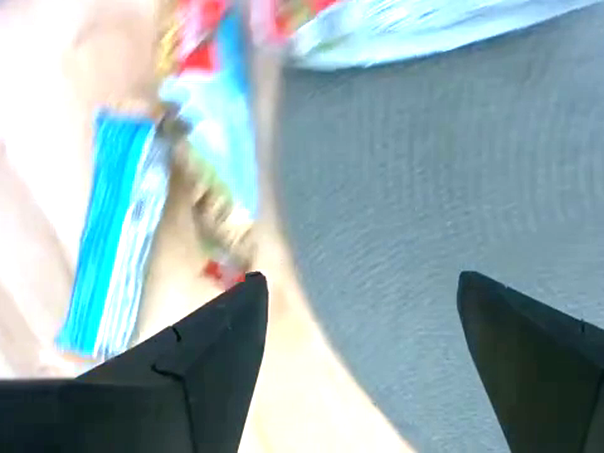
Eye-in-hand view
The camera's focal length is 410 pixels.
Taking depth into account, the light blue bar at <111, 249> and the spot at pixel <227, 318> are 11.8 centimetres apart.
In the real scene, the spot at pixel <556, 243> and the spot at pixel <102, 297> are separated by 19.4 centimetres, point to point.
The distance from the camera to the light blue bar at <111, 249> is 17.8 centimetres.
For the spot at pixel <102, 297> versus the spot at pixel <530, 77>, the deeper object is the spot at pixel <102, 297>.
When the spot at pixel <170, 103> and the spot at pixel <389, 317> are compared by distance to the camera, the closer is the spot at pixel <170, 103>.
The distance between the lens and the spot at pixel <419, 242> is 17.4 centimetres.
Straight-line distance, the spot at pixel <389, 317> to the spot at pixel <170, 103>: 12.8 centimetres.
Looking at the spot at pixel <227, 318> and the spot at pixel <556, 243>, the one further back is the spot at pixel <556, 243>.
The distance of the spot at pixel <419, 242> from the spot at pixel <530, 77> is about 7.8 centimetres.
